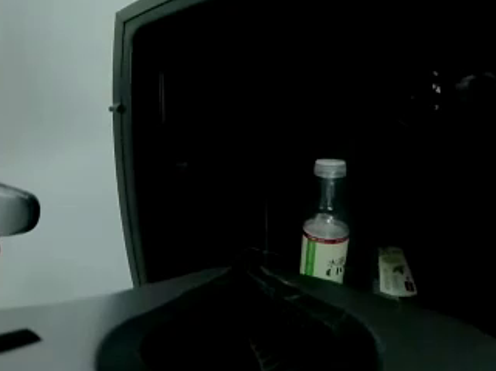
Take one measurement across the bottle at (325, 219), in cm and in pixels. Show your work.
Actual size ≈ 5.0 cm
Edges: (308, 218), (347, 222)
Apparent size = √((347 - 308)² + (222 - 218)²) = 39 px
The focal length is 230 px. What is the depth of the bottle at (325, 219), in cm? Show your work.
Depth = focal length · actual size / apparent size = 230 · 5.0 / 39 = 29.5 cm
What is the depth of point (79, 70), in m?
0.466
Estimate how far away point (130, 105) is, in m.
0.218
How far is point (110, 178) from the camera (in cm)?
55.9
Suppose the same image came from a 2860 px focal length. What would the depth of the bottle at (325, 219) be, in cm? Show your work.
Depth = focal length · actual size / apparent size = 2860 · 5.0 / 39 = 366.7 cm
